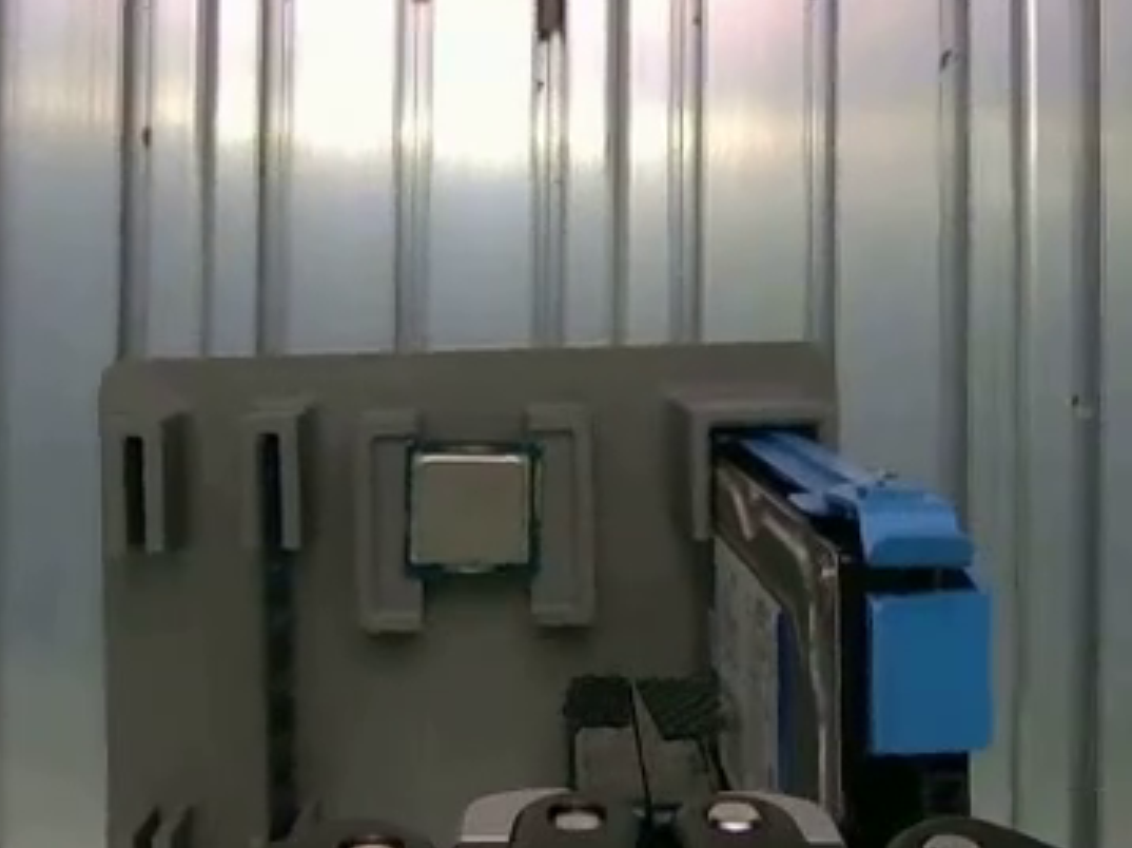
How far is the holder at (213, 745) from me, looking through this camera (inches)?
Estimated at 13.8 inches.
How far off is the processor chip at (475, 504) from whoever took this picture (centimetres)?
It's roughly 34.1 centimetres from the lens.
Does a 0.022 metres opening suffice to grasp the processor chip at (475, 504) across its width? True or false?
False
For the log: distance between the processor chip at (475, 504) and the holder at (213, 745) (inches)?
Around 4.0 inches, point to point.
